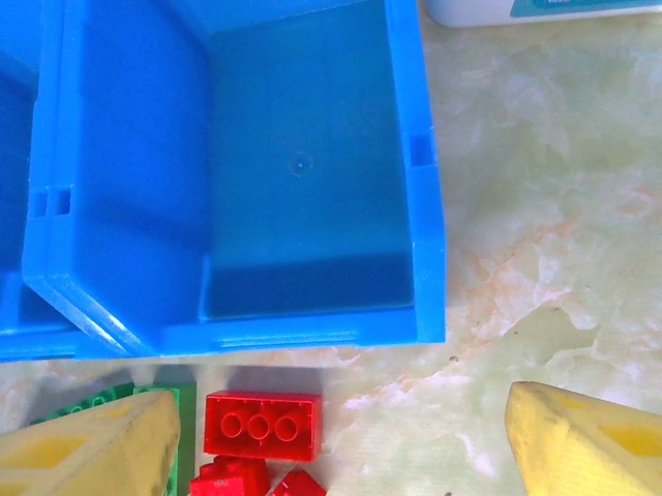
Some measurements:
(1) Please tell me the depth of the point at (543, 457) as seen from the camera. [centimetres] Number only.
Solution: 7.8
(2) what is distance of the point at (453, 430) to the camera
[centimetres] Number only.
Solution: 22.0
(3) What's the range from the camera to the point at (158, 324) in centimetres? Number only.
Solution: 20.3
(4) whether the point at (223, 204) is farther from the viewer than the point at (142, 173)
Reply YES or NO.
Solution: YES
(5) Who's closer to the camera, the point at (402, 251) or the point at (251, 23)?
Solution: point at (402, 251)
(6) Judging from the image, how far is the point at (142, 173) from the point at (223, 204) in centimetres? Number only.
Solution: 6.9
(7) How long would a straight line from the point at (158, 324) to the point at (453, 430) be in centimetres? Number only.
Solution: 16.7
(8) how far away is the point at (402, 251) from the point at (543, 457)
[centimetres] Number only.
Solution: 16.5
